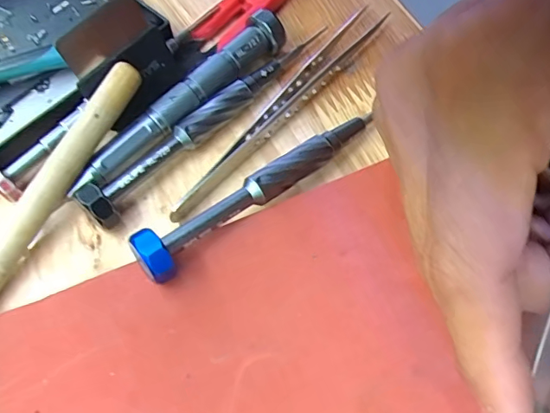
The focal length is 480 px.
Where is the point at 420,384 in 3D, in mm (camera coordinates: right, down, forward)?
(43, 52, 140)

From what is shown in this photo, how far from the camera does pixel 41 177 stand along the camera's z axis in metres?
0.165

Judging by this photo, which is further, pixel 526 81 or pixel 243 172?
pixel 243 172

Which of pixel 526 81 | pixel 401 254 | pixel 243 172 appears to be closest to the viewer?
pixel 526 81

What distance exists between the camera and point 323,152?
17.6cm

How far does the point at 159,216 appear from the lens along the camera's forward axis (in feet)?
0.588

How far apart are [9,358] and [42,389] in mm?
15

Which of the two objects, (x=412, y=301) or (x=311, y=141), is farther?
(x=311, y=141)

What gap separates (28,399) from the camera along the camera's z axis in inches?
5.55

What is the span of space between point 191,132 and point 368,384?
108 mm

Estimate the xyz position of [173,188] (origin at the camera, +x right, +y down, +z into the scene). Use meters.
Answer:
(-0.039, -0.007, 0.185)

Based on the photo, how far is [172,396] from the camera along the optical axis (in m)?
0.140

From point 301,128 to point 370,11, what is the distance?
0.242ft

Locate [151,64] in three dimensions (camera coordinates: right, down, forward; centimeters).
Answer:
(-5.0, -5.7, 19.4)

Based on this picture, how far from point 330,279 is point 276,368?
0.108 ft

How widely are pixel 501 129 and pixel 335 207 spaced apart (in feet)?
0.263

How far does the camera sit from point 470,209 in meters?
0.098

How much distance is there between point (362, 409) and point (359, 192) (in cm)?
7.3

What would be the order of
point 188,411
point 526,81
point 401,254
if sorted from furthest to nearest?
point 401,254 → point 188,411 → point 526,81

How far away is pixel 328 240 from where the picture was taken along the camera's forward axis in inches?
6.43

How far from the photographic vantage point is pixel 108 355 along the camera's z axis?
14.7cm

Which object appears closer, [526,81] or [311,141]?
[526,81]

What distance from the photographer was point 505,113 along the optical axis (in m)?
0.094
